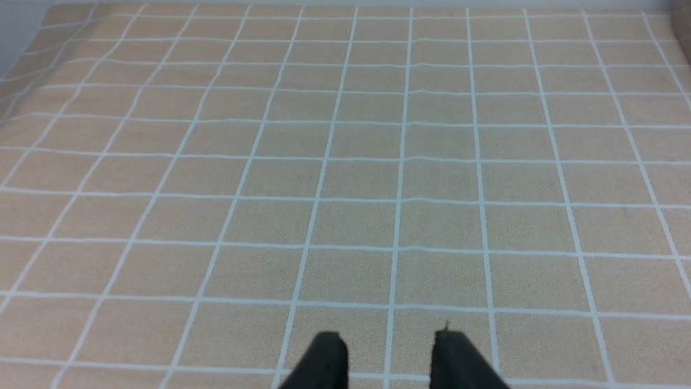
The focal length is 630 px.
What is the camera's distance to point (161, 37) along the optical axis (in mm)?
532

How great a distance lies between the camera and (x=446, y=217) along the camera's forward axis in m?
0.35

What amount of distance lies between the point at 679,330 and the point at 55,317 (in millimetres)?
294

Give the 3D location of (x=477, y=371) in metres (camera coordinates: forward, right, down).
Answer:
(0.096, 0.021, 0.028)

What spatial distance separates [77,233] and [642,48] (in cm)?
41.6

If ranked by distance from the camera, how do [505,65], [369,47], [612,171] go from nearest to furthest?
[612,171], [505,65], [369,47]

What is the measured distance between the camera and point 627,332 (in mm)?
280

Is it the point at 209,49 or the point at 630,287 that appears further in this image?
the point at 209,49

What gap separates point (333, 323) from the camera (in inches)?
11.63

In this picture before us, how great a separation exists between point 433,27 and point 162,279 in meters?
0.32

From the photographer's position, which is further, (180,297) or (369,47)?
(369,47)

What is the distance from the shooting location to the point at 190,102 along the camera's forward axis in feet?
1.48

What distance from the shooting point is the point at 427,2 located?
561mm

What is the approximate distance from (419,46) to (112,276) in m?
0.30

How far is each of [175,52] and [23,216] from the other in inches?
7.70

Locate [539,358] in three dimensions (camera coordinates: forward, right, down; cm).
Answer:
(27.3, 8.6, 7.3)

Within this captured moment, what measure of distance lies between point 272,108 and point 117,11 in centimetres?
22.5

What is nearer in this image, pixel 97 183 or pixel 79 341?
pixel 79 341

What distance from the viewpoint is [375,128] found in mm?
417

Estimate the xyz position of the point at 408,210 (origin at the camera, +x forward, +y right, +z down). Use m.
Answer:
(0.352, 0.035, 0.009)

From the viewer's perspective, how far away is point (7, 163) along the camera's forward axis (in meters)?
0.41

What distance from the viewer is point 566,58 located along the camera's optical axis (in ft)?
1.55

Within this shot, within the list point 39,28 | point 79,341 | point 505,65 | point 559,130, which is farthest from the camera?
point 39,28
